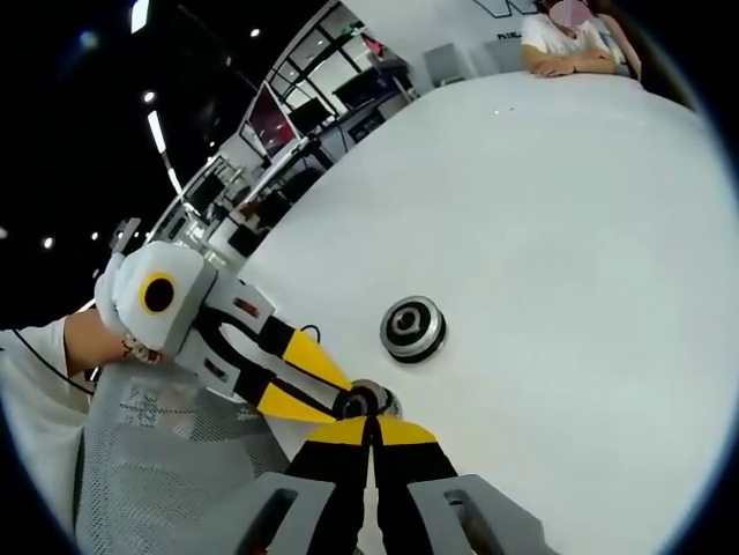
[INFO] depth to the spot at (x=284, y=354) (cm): 14
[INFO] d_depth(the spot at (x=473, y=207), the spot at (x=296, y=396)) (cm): 7
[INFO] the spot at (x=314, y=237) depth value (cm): 36
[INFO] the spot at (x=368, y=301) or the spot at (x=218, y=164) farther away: spot at (x=218, y=164)
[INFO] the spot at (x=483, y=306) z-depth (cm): 15
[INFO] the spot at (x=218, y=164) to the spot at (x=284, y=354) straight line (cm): 592
